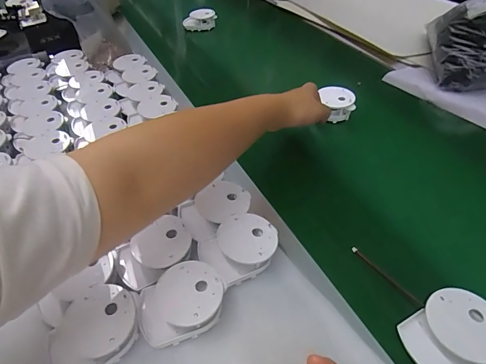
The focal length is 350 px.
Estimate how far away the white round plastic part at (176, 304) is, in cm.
33.8
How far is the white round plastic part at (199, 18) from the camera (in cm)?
89.7
